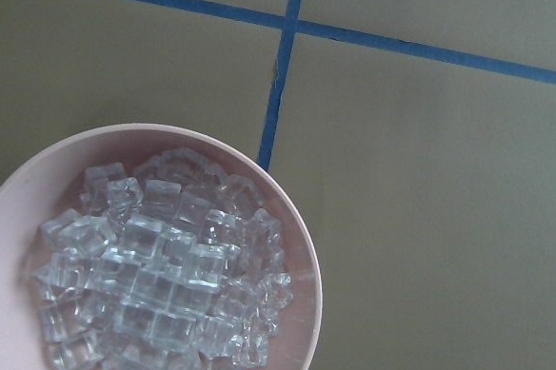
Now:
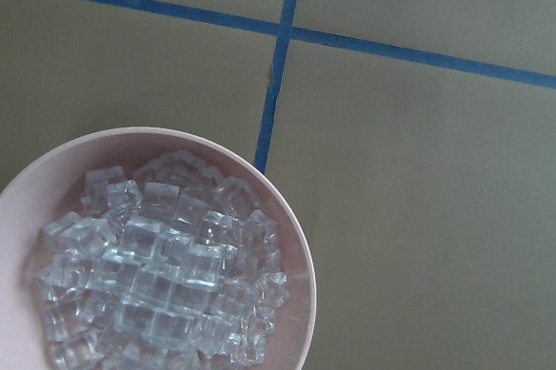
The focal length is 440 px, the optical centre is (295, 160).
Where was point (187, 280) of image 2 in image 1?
[188, 280]
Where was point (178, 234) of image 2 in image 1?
[180, 233]
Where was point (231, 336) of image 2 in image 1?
[234, 337]
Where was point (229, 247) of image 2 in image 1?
[232, 247]
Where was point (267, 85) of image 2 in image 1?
[271, 80]
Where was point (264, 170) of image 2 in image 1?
[267, 168]
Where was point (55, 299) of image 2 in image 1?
[54, 298]
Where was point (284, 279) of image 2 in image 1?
[288, 279]
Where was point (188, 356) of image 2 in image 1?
[190, 358]
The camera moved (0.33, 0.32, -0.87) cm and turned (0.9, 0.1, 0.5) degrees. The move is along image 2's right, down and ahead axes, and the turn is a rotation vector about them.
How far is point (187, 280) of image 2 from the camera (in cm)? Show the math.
Match in image 1: (188, 280)
Lens distortion: small
Corrected for the turn = (188, 280) rotated by (-0.9, -0.1, -0.5) degrees = (188, 288)
Disparity in y = 288 − 280 = 8 px, too small to triangulate
Depth by eye ≈ 29.0 cm
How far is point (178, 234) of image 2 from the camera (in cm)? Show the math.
Match in image 1: (180, 233)
Lens distortion: small
Corrected for the turn = (180, 233) rotated by (-0.9, -0.1, -0.5) degrees = (180, 241)
Disparity in y = 241 − 234 = 7 px, too small to triangulate
Depth by eye ≈ 29.7 cm
